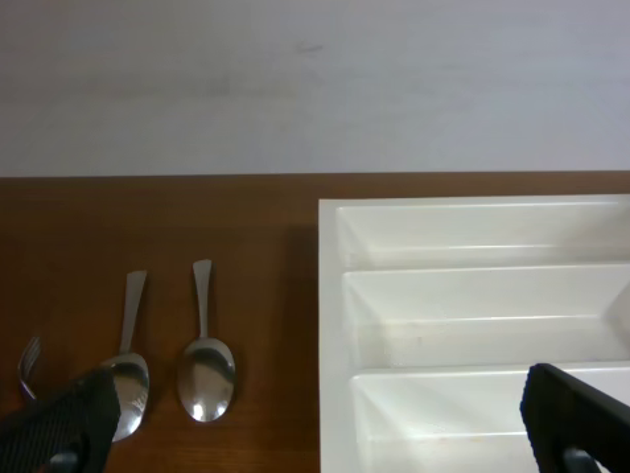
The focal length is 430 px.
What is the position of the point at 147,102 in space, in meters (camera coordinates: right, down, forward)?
(-0.230, -0.184, 0.593)

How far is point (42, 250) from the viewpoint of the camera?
477 mm

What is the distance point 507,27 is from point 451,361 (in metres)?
0.429

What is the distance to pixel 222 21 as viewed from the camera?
0.540 m

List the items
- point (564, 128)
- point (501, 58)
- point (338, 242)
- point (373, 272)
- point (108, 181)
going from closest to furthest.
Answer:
point (373, 272)
point (338, 242)
point (501, 58)
point (564, 128)
point (108, 181)

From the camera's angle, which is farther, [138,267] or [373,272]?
[138,267]

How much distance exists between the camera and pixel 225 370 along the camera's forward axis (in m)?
0.303

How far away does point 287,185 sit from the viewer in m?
0.599

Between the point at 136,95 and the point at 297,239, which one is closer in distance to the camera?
the point at 297,239

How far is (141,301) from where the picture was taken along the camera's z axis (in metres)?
0.394

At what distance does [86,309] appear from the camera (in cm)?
38.7

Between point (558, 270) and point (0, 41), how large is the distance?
704 millimetres

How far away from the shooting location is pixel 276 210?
1.763ft

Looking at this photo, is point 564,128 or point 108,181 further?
point 108,181

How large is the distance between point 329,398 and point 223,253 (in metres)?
0.258

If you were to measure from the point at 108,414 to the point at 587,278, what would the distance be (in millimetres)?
358

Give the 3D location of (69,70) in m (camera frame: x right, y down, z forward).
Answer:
(-0.329, -0.222, 0.577)

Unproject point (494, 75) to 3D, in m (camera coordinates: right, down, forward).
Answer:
(0.234, -0.209, 0.551)

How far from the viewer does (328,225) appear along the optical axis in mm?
394

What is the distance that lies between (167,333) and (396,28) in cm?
44.4

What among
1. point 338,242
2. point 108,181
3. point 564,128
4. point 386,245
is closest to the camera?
point 338,242

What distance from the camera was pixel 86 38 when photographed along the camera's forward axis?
557 millimetres

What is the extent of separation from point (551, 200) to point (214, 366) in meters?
0.357
